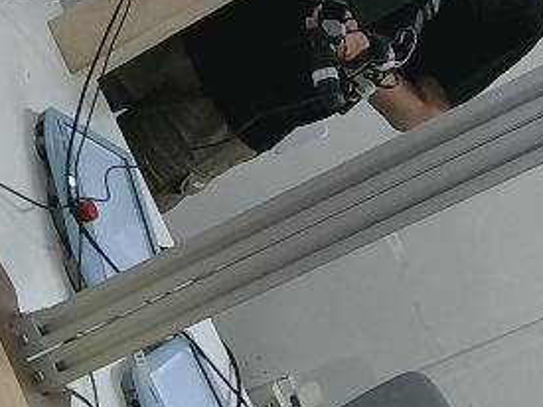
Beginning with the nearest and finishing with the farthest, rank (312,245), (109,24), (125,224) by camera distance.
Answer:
1. (312,245)
2. (125,224)
3. (109,24)

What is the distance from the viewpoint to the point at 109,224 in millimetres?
1201

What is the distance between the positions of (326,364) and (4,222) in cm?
181.8

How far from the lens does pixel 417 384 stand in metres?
2.255

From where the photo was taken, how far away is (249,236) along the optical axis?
0.691 meters

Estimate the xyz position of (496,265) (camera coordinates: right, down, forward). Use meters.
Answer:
(0.615, 0.169, 2.570)

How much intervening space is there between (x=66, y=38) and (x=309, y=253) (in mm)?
834

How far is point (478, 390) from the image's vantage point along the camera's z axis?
8.597 ft

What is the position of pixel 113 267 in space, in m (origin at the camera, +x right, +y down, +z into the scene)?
(-0.198, 0.080, 1.135)

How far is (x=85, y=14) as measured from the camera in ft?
4.515

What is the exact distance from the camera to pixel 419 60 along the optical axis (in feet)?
5.591

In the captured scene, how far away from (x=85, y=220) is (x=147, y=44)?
41.3 cm

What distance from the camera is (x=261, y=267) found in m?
0.693

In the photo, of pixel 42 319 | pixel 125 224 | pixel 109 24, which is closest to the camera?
pixel 42 319

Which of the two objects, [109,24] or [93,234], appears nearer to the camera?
[93,234]

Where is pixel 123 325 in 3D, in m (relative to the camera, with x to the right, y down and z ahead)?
(-0.117, 0.096, 0.718)

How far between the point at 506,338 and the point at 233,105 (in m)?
1.254

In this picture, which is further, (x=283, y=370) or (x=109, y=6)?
(x=283, y=370)

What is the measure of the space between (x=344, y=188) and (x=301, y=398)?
5.174 feet

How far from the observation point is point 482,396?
2.619 meters

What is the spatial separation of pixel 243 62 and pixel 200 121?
141 millimetres

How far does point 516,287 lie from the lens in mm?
2566

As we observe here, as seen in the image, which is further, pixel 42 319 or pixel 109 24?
pixel 109 24
